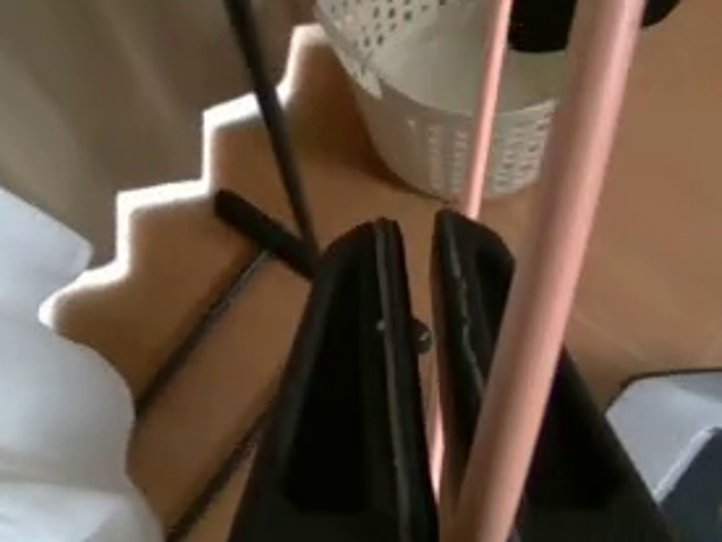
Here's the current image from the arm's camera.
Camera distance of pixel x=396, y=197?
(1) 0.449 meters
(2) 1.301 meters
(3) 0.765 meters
(2) 1.301 meters
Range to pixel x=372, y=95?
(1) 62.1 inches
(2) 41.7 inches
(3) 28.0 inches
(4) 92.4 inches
(2) 41.7 inches
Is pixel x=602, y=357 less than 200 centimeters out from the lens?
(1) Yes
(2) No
(1) Yes
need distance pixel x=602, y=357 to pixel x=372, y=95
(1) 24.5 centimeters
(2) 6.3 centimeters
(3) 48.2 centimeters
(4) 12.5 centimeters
(3) 48.2 centimeters
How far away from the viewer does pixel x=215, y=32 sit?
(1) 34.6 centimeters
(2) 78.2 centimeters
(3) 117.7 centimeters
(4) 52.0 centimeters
(3) 117.7 centimeters
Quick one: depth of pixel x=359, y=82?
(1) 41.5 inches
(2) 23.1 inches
(1) 41.5 inches
